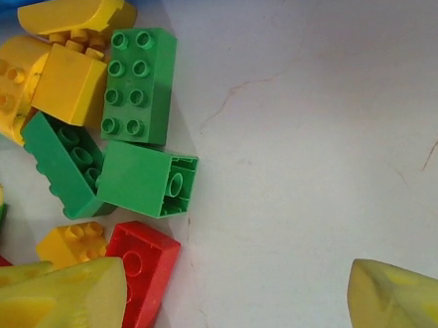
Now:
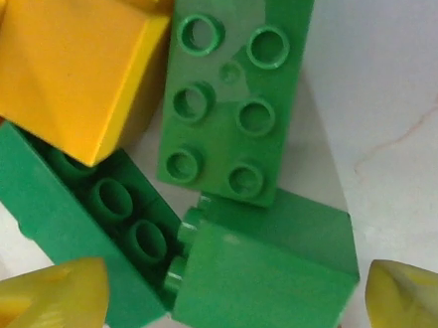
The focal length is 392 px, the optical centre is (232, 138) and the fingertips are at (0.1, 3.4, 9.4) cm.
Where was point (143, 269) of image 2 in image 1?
[89, 183]
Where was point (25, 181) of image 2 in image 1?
[43, 138]
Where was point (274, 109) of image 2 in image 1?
[144, 93]
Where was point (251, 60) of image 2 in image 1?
[134, 74]
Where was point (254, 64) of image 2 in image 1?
[135, 75]
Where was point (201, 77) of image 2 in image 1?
[116, 84]
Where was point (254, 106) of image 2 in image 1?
[135, 92]
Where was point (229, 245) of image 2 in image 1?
[120, 148]
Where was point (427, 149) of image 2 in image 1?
[229, 115]
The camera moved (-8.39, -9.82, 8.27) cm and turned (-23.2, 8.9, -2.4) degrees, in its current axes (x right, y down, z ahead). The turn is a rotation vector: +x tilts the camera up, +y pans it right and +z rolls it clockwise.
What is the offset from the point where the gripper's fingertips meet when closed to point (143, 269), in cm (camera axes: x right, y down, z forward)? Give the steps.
In image 1: (89, 183)
Lens distortion: small
With the camera's turn undone = (89, 183) rotated by (23.2, -8.9, 2.4) degrees = (8, 9)
Disparity in y = 9 − 269 = -260 px
Pixels from centre = 9 − 138 = -129 px
Depth = (focal length × move down − pixels from centre × move ahead) / disparity = (392 × (-9.82) − (-129) × 8.27) / (-260) = (-3849.44 − (-1066.83)) / (-260) = -2782.61 / (-260) = 10.7 cm
Right of the camera = (x − centre x) × depth / focal length = (143 − 232) × 10.7 / 392 = -2.4 cm
Down from the camera = (y − centre y) × depth / focal length = (269 − 138) × 10.7 / 392 = 3.6 cm
Offset = (right, down, depth) − fingertips = (-2.4, 3.6, 10.7) − (0.1, 3.4, 9.4) = (-2.5, 0.2, 1.3) cm
If I closed now, would that point be between the fingertips? maybe
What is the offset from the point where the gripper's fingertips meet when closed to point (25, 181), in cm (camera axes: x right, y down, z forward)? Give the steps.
In image 1: (43, 138)
Lens distortion: small
With the camera's turn undone = (43, 138) rotated by (23.2, -8.9, 2.4) degrees = (-60, -51)
Disparity in y = -51 − 181 = -232 px
Pixels from centre = -51 − 138 = -189 px
Depth = (focal length × move down − pixels from centre × move ahead) / disparity = (392 × (-9.82) − (-189) × 8.27) / (-232) = (-3849.44 − (-1563.03)) / (-232) = -2286.41 / (-232) = 9.9 cm
Right of the camera = (x − centre x) × depth / focal length = (25 − 232) × 9.9 / 392 = -5.2 cm
Down from the camera = (y − centre y) × depth / focal length = (181 − 138) × 9.9 / 392 = 1.1 cm
Offset = (right, down, depth) − fingertips = (-5.2, 1.1, 9.9) − (0.1, 3.4, 9.4) = (-5.3, -2.3, 0.5) cm
If I closed now, would that point be between the fingertips? no
